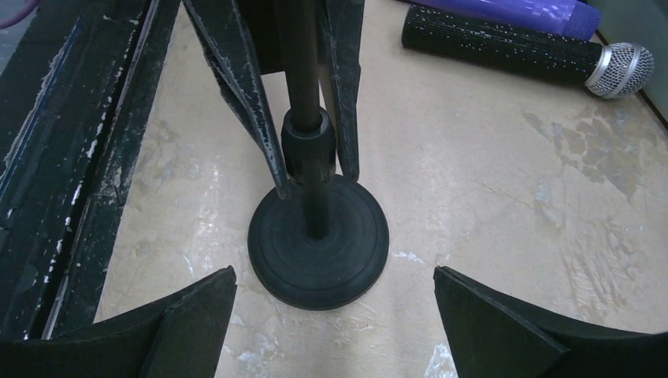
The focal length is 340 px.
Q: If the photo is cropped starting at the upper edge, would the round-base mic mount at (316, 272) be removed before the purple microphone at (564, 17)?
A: No
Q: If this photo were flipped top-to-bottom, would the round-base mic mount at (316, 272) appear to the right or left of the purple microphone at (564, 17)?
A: Left
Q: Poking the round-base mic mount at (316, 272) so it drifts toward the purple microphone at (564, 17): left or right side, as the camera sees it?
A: Left
